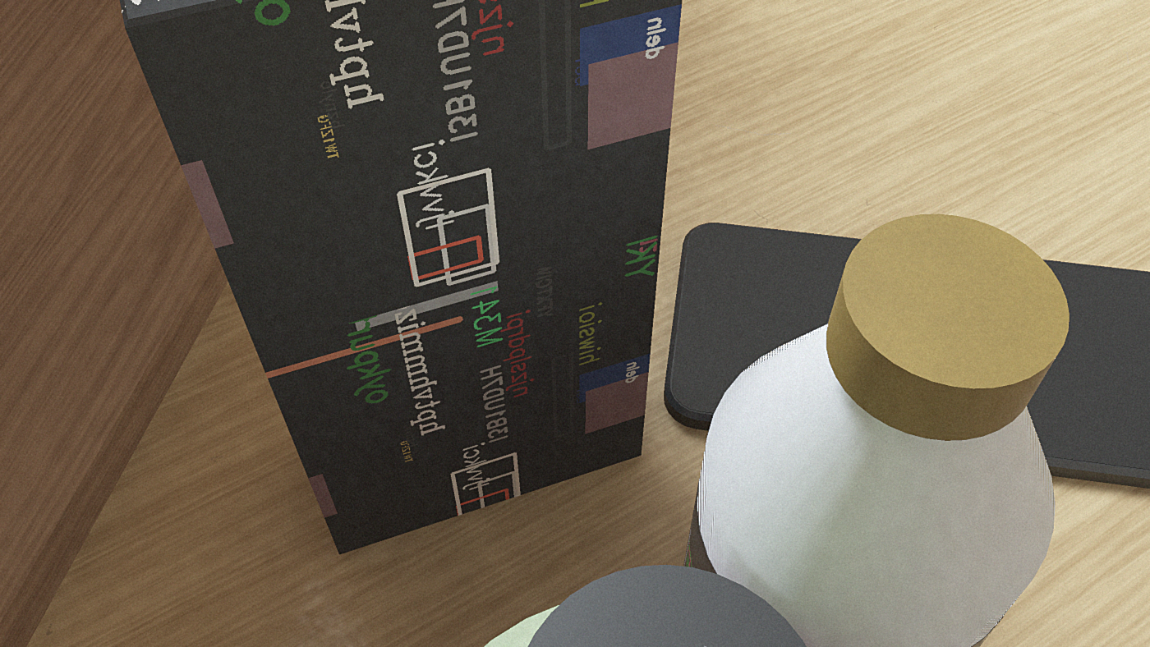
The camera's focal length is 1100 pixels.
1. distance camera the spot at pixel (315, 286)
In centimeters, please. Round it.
21 cm
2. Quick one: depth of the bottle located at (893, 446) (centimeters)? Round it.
16 cm
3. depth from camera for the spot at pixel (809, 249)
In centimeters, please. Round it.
35 cm
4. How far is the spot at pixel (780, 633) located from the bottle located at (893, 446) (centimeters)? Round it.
6 cm
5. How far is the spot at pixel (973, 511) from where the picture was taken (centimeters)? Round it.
16 cm
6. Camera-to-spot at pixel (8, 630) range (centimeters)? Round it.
27 cm
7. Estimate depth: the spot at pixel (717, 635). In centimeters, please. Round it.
11 cm
